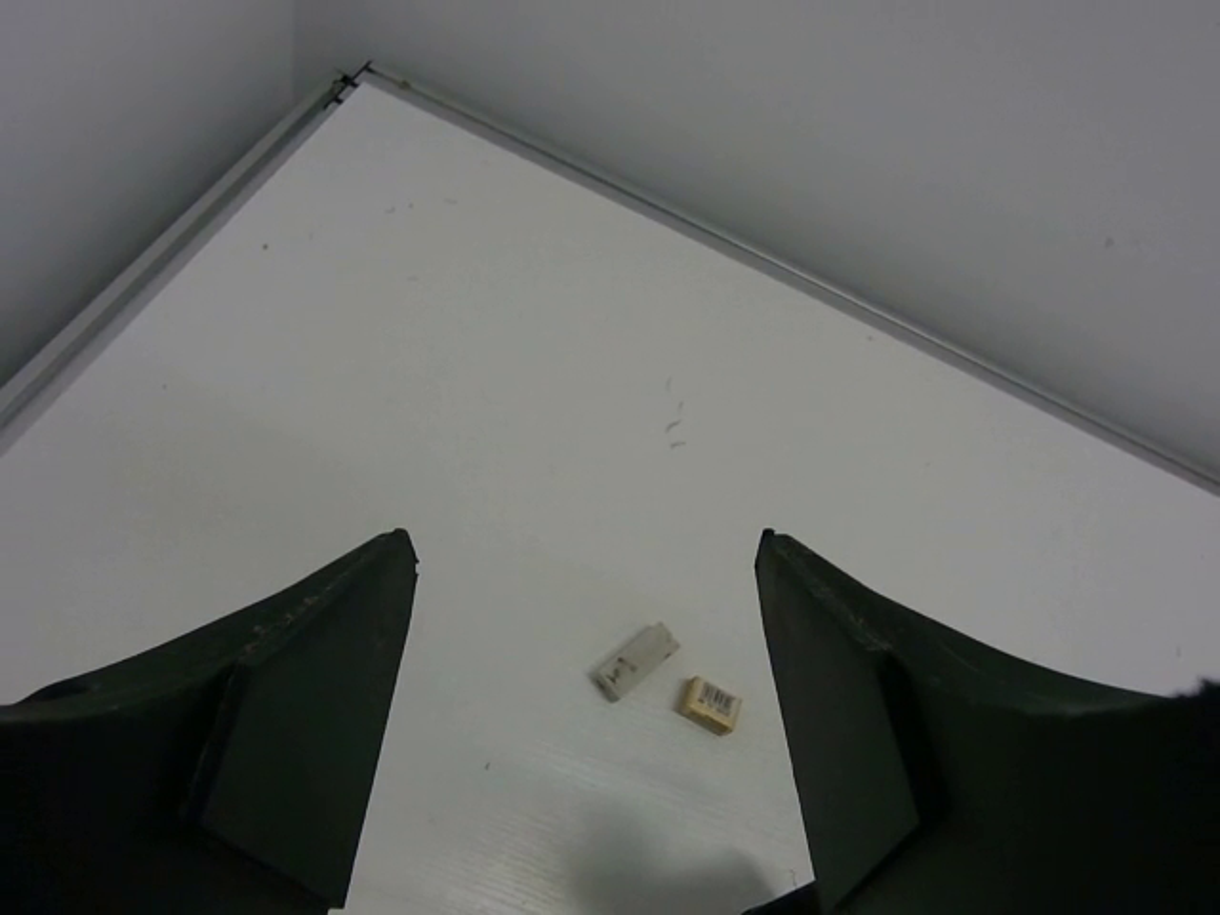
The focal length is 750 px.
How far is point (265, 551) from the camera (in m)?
0.41
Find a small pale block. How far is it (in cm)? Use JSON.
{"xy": [641, 656], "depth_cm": 44.6}
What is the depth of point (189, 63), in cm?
57.8
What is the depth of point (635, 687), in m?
0.45
